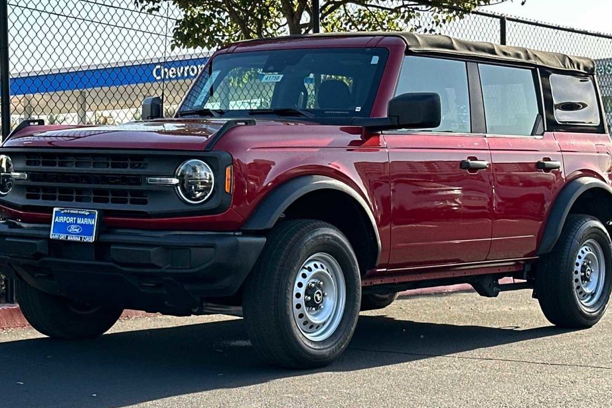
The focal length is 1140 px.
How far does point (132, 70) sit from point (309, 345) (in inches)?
211

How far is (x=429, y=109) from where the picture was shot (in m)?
6.64

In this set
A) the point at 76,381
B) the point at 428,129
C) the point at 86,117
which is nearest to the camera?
the point at 76,381

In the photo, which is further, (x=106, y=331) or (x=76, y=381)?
(x=106, y=331)

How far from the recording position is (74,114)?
1279 centimetres

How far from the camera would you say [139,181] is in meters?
6.08

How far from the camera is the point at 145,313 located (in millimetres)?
8676

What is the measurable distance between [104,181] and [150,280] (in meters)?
0.62

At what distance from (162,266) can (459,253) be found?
90.8 inches

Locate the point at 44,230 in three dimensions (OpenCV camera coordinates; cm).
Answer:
(-146, 15, 634)

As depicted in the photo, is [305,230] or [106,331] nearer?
[305,230]

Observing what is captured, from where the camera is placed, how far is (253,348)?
278 inches

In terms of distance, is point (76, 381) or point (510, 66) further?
point (510, 66)

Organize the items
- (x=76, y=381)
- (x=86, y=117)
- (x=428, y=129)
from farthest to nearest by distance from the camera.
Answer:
(x=86, y=117) → (x=428, y=129) → (x=76, y=381)

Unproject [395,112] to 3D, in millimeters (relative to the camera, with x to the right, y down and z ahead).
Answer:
(529, -537, 6697)

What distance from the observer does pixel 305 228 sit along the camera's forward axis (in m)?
6.26

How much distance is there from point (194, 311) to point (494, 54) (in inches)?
125

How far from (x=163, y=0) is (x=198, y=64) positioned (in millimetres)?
3015

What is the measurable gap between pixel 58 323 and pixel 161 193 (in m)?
1.65

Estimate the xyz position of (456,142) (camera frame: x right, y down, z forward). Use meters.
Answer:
(0.97, -0.40, 7.37)

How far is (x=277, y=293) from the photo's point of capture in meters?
6.05

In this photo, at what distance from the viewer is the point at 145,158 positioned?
6.04 metres

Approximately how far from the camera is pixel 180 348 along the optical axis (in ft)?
23.5
